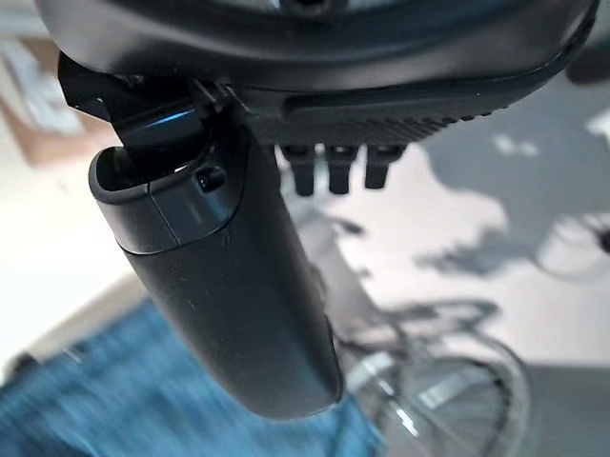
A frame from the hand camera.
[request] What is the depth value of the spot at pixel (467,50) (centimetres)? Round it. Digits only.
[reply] 5
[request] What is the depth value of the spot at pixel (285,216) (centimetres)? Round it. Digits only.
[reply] 8
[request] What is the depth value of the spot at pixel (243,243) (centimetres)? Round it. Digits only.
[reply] 7
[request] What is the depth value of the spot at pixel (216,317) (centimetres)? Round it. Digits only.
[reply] 7
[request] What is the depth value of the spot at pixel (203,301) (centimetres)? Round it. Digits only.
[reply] 7
